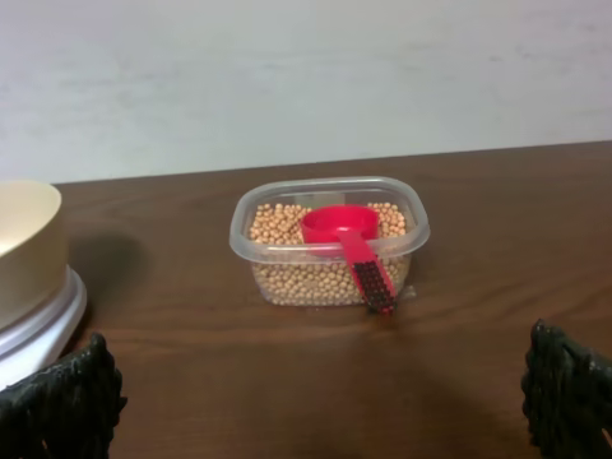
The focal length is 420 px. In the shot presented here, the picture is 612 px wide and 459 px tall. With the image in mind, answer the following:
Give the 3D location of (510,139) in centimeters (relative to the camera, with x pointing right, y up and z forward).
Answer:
(30.6, 13.4, 60.9)

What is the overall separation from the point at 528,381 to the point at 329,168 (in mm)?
526

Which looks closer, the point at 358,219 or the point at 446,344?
the point at 446,344

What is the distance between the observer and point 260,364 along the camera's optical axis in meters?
0.308

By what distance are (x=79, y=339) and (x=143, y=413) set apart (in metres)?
0.105

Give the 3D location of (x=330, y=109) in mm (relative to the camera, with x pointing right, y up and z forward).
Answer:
(35, 168, 576)

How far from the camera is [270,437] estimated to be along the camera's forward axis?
0.258 metres

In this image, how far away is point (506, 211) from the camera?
466 mm

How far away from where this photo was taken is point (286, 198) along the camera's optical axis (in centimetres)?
39.5

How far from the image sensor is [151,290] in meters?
0.393

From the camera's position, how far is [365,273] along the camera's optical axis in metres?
0.260

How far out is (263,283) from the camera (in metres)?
0.340

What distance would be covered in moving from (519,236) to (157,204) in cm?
43.4

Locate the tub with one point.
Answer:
(242, 246)

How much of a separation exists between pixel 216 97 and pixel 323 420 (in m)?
0.442

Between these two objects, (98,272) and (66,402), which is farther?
(98,272)

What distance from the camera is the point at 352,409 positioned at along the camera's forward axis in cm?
27.0

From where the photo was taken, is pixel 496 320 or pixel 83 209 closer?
pixel 496 320
